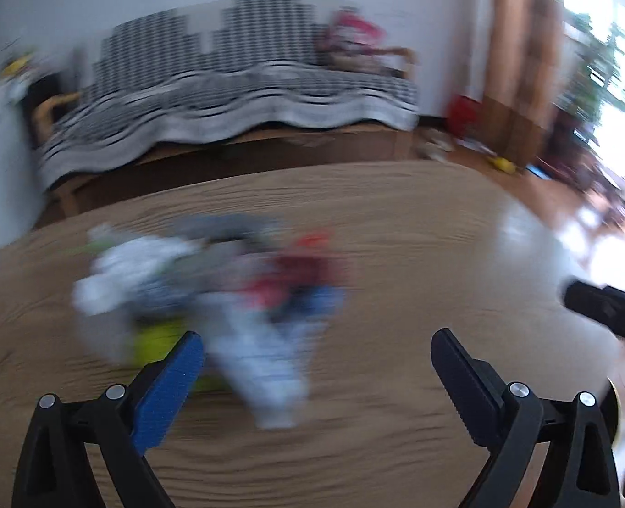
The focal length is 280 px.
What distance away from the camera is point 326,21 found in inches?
45.95

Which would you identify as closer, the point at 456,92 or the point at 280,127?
the point at 280,127

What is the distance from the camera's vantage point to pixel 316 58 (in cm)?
126.7

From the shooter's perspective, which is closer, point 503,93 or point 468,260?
point 468,260

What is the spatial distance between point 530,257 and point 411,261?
0.203 metres

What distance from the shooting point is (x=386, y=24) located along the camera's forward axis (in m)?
1.381

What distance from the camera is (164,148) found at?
0.892 meters

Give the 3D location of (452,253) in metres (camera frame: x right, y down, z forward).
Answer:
(0.177, -0.001, 0.325)

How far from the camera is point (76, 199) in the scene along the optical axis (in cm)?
123.5

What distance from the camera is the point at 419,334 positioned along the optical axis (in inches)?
9.65

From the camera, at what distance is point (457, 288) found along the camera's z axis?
0.284 m

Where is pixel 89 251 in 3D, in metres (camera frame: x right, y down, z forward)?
(-0.318, -0.003, 0.310)

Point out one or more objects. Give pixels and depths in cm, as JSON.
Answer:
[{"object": "table", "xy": [405, 240], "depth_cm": 33.8}]

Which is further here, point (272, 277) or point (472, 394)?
point (272, 277)

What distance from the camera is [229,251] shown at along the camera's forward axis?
0.848 ft

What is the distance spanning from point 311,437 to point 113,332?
177mm

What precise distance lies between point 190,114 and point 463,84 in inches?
85.55

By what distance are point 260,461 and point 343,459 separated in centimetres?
6.1
